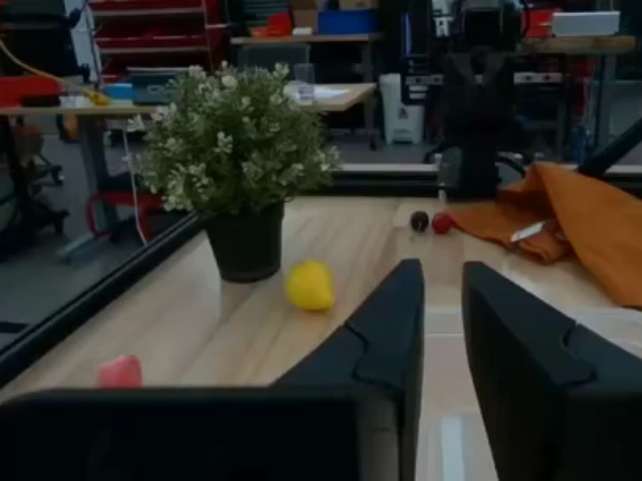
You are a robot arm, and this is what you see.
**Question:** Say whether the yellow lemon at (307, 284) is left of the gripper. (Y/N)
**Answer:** Y.

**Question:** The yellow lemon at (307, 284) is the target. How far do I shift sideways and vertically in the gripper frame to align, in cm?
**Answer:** 9.3 to the left / 17.3 down

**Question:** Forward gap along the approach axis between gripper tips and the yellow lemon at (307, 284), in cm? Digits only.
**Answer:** 31.3

